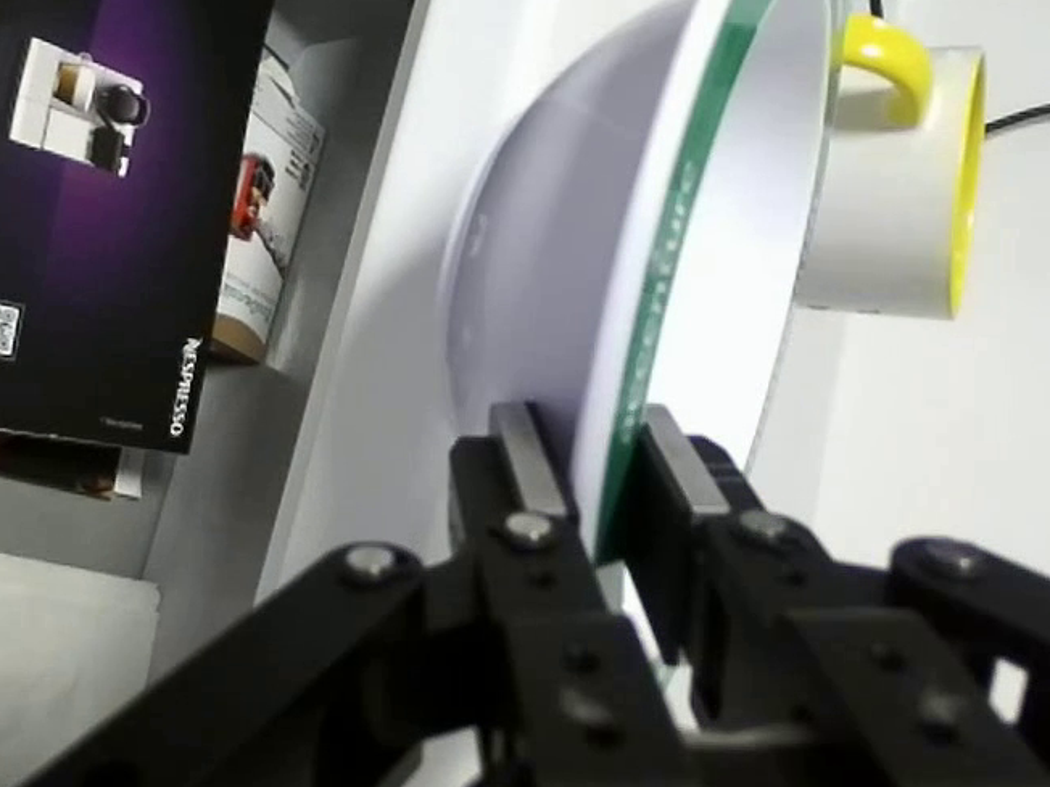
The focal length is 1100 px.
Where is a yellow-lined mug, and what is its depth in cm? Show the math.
Location: (892, 221)
Edge pixels: (875, 312), (926, 48)
Size in the image = √((926 − 875)² + (312 − 48)²) = 269 px
Real size ≈ 7.7 cm
Depth = focal length × real size ÷ size in the image = 1100 × 7.7 ÷ 269 = 31.5 cm
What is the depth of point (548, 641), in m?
0.10
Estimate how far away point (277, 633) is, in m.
0.11
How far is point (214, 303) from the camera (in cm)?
42.3
